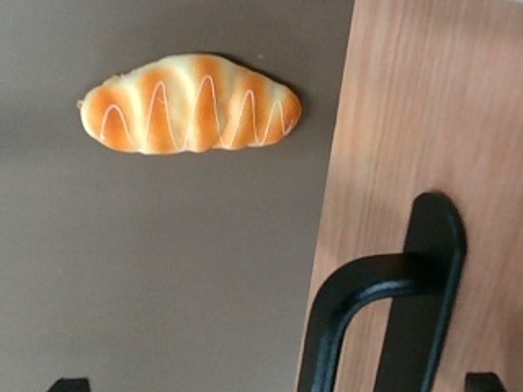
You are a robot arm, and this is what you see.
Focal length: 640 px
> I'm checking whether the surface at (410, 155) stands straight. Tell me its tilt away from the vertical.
0°
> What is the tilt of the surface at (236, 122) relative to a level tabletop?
8°
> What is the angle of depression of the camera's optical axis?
61°
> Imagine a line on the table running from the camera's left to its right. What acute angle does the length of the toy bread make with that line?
3°
